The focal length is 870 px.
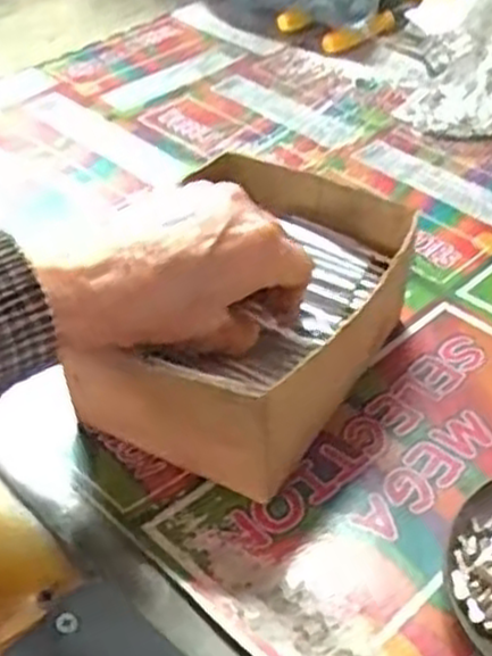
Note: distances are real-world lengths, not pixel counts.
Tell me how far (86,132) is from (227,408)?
344 mm

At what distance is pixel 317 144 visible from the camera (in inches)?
24.10

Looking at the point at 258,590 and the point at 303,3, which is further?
the point at 303,3

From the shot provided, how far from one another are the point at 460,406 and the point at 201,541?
14.8 cm

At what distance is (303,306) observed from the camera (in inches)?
17.28

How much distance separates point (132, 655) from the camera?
0.321 meters

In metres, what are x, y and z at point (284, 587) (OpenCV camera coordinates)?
(0.016, 0.106, 0.349)

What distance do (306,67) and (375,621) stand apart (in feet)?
1.564

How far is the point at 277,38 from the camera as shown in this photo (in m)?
0.745

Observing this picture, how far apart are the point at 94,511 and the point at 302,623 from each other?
0.342 feet

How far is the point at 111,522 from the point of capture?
1.223 ft

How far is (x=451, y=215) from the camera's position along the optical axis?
0.543m

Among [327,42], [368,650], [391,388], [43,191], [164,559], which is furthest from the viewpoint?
[327,42]

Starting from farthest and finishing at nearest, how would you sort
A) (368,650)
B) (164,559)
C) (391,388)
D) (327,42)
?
(327,42), (391,388), (164,559), (368,650)

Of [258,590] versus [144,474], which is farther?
[144,474]

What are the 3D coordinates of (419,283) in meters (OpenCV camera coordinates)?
(0.098, -0.024, 0.493)

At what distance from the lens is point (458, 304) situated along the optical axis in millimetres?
479

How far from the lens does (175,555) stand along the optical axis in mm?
361

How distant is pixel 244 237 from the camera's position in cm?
36.1

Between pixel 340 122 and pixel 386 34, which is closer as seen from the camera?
pixel 340 122

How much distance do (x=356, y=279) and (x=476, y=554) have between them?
0.517 ft

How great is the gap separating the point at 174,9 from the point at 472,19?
0.268 meters

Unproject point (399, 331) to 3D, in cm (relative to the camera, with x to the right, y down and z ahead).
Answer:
(8.2, 0.2, 46.9)
